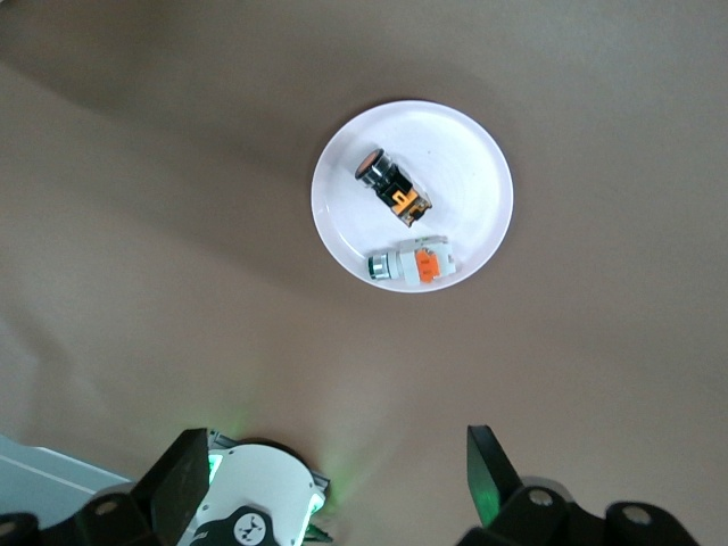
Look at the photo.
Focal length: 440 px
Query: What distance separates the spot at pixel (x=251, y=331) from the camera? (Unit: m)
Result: About 0.528 metres.
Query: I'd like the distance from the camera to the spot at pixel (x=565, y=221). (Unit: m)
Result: Looks like 0.410 metres.
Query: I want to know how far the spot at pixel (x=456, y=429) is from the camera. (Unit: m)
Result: I'd estimate 0.562 metres.
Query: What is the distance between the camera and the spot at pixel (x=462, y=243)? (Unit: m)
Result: The depth is 0.431 metres.
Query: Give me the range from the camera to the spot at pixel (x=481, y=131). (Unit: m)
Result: Its depth is about 0.370 metres.
